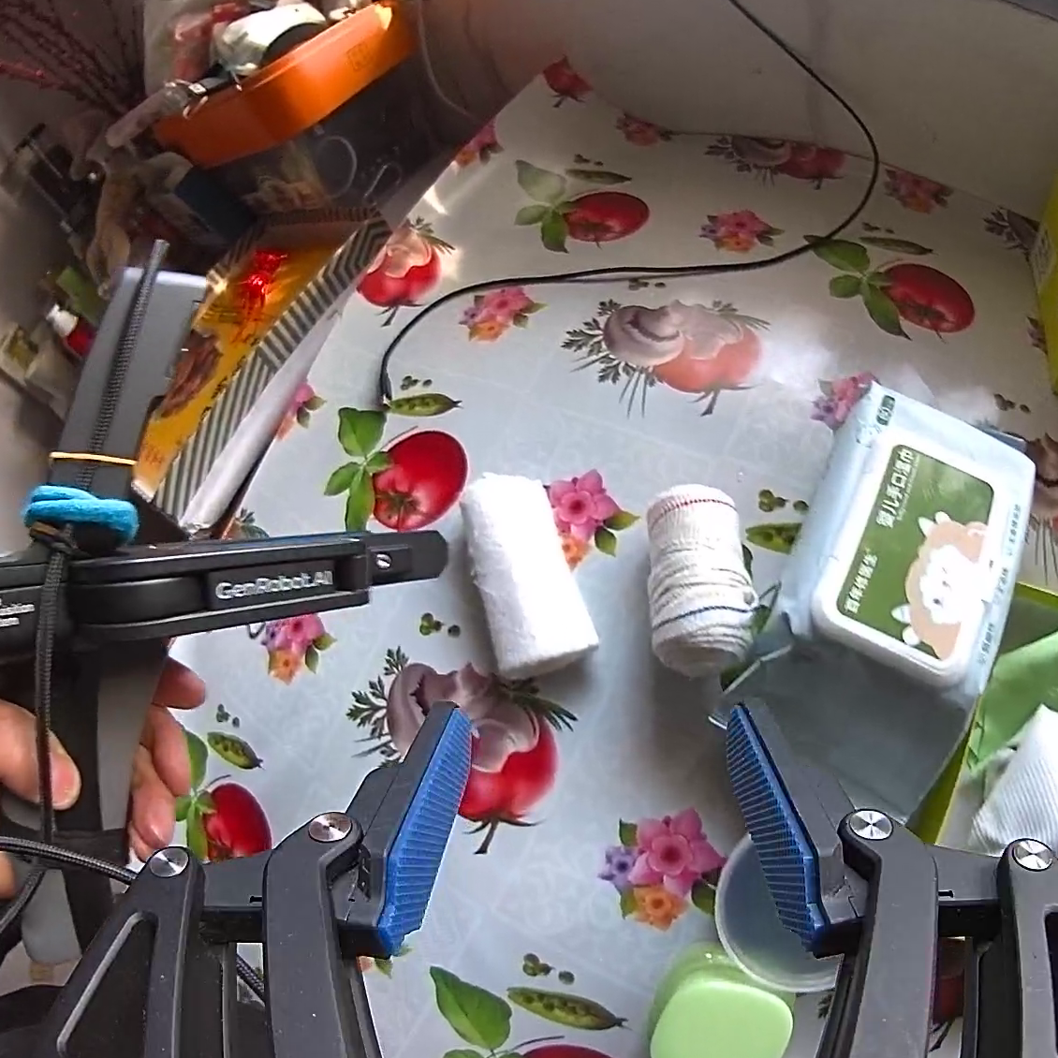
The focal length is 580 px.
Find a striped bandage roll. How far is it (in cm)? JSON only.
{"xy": [701, 580], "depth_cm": 22.7}
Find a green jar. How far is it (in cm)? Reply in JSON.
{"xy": [718, 1024], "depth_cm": 14.9}
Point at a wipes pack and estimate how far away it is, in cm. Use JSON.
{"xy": [910, 556], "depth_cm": 18.9}
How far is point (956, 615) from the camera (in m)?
0.177
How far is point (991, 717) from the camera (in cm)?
20.6
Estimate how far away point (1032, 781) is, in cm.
16.4
